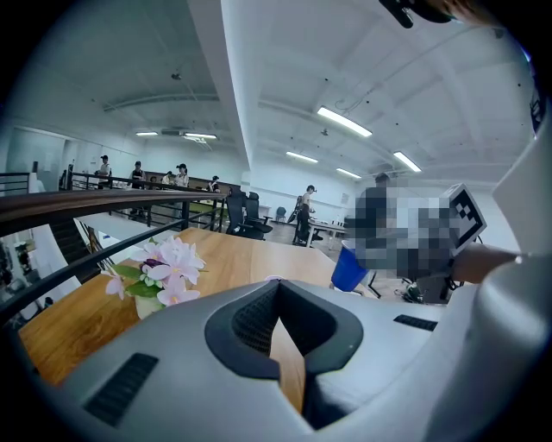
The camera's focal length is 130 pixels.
Question: Please compare the blue cup at pixel (348, 269) and the surface at (282, 261) and say which is nearer to the camera.
Answer: the blue cup at pixel (348, 269)

Question: Of the surface at (360, 128) and the surface at (304, 116), which lies nearer to the camera?
Answer: the surface at (360, 128)

Question: Find the real distance, not the image one, between the blue cup at pixel (348, 269) and the surface at (360, 128). Round it. Say it as you would aloud.
Answer: three hundred two centimetres

